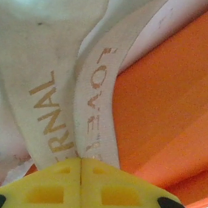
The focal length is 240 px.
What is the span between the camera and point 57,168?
0.081 meters

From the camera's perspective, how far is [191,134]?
0.311ft

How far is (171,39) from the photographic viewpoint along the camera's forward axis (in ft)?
0.355

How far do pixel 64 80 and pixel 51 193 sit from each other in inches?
1.37

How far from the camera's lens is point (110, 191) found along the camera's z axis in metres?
0.073

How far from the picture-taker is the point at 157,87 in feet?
0.335

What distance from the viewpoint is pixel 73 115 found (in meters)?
0.084

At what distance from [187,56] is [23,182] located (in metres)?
0.078

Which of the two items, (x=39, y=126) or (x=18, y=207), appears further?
(x=39, y=126)

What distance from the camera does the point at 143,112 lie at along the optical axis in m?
0.102

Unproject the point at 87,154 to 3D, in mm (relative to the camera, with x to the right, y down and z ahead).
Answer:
(-7, 20, 94)

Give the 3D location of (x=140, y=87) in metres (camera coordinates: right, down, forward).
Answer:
(0.015, -0.007, 0.106)

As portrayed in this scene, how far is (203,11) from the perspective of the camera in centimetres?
11.3

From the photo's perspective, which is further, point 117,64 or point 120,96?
point 120,96

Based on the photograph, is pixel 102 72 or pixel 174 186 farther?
pixel 174 186

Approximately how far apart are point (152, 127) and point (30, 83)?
53 millimetres

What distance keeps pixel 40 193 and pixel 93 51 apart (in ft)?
0.153
